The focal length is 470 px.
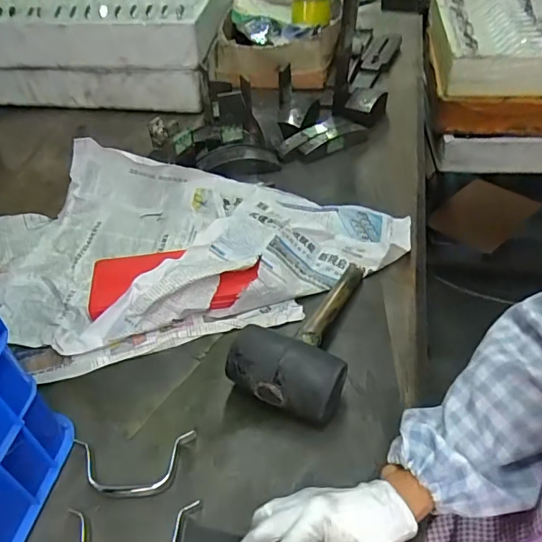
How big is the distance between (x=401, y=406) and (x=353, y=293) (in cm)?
15.3

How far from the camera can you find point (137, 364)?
547mm

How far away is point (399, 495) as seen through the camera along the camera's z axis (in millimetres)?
392

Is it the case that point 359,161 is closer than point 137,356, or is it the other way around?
point 137,356

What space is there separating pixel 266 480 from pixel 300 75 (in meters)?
0.858

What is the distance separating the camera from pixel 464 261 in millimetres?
1739

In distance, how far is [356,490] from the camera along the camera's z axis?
38.9 centimetres

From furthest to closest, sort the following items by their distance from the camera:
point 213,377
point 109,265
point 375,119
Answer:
1. point 375,119
2. point 109,265
3. point 213,377

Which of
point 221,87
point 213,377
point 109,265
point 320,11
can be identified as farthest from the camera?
point 320,11

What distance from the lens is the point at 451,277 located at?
1.692 m

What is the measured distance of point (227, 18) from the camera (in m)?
1.133

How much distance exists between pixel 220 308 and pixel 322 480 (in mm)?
243

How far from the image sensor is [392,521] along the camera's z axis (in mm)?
372

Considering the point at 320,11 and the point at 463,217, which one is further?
the point at 463,217

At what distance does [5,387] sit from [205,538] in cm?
22.0

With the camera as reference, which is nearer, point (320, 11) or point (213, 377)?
point (213, 377)

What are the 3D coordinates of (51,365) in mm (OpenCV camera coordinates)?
(-267, 115, 542)

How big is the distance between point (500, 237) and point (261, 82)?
1.109 meters

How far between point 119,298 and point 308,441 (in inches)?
10.86

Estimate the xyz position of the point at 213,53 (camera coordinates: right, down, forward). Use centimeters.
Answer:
(-12.9, -47.3, 104.5)

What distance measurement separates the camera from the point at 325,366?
465 mm

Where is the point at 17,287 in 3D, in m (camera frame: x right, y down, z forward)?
(-0.353, 0.024, 0.625)

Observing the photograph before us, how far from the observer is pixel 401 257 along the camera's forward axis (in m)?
0.671
